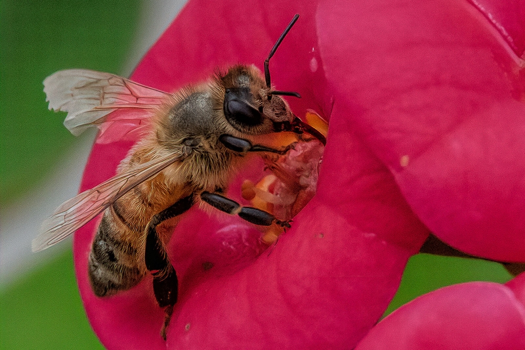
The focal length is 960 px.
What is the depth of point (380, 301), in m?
0.038
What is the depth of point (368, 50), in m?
0.036
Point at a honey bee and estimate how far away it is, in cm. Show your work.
Pixel: (163, 167)
Edges: (42, 248), (297, 14)
Size in the image = √((297 − 42)² + (248 − 14)²) = 346 px
Physical size ≈ 1.6 cm
Distance from the camera = focal length × physical size ÷ size in the image = 960 × 1.6 ÷ 346 = 4.4 cm
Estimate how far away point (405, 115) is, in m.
0.036
